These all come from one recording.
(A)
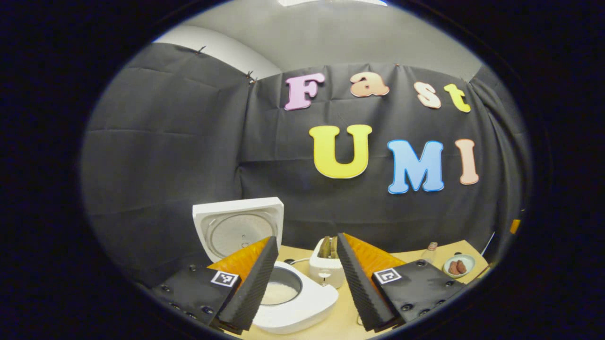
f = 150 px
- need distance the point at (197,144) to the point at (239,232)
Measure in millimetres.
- roughly 646 mm
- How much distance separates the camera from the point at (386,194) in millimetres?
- It's 706 mm away.
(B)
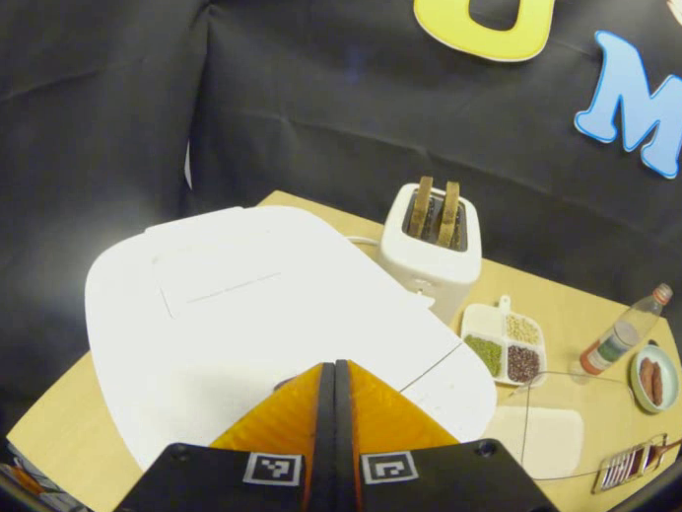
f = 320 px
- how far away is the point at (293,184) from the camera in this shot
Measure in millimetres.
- About 829 mm from the camera.
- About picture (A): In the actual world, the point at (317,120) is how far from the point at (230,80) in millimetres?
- roughly 780 mm
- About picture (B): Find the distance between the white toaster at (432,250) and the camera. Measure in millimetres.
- The depth is 427 mm.
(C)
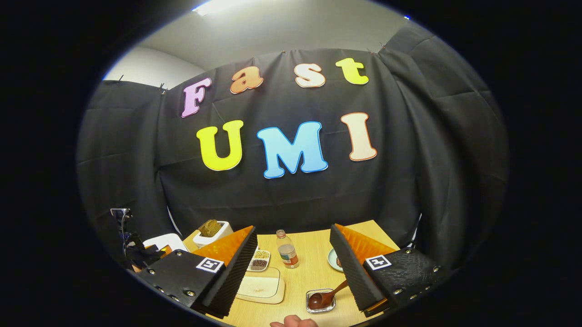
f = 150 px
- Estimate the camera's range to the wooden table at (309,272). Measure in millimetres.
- The camera is 409 mm from the wooden table at (309,272).
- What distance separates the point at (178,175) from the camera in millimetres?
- About 774 mm.
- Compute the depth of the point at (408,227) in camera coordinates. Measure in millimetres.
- Looks like 621 mm.
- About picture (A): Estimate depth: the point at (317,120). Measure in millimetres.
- Close to 845 mm.
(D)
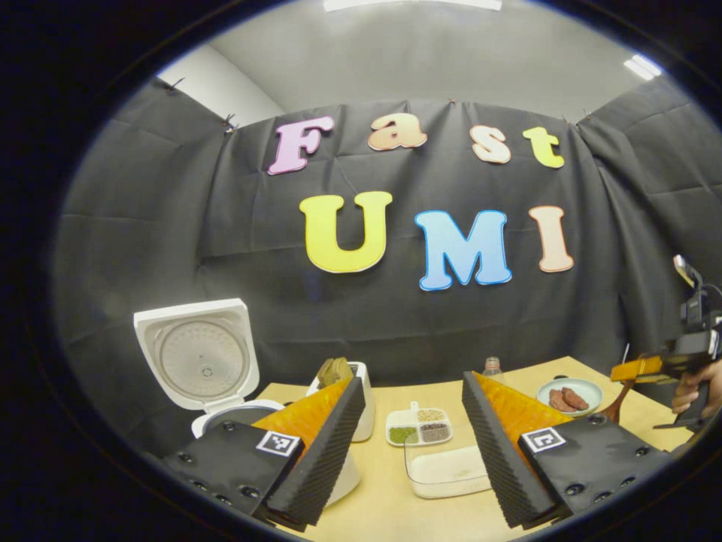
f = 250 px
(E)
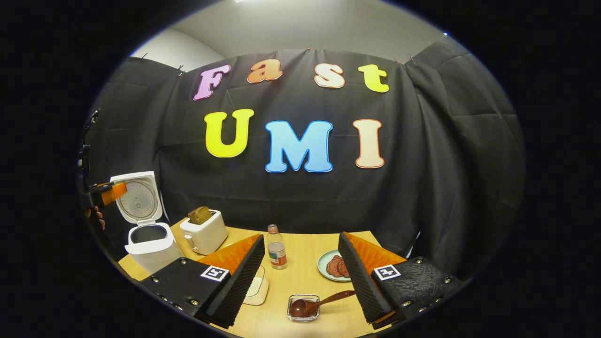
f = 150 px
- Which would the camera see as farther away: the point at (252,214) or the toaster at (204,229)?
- My answer is the point at (252,214).
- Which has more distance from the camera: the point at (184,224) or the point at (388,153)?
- the point at (388,153)
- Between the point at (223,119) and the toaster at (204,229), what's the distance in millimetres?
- Estimated: 683 mm.
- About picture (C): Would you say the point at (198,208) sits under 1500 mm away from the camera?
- Yes.
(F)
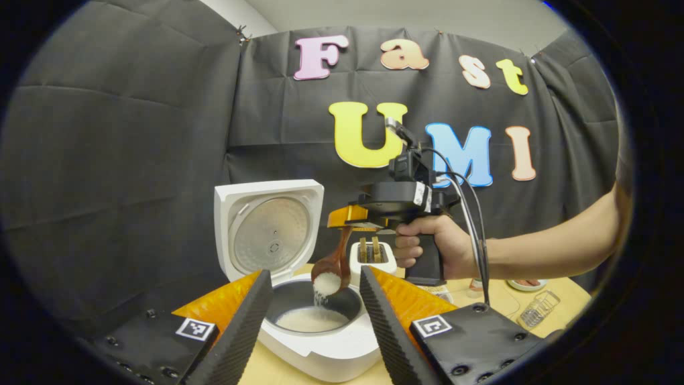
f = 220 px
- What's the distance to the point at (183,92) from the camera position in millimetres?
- Depth: 597 mm.
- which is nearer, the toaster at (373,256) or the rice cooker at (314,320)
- It's the rice cooker.
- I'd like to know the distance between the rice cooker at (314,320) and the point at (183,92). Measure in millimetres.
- approx 1028 mm
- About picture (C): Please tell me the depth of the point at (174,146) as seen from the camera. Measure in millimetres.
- Approximately 748 mm.
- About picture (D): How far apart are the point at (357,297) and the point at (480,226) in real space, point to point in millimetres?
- Best guess: 546 mm.
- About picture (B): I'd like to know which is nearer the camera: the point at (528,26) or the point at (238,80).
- The closer one is the point at (528,26).
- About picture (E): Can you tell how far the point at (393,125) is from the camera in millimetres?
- Roughly 749 mm.
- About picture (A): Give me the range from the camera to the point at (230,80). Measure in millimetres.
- I'd estimate 845 mm.
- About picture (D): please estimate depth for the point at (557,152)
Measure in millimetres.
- Depth: 703 mm.
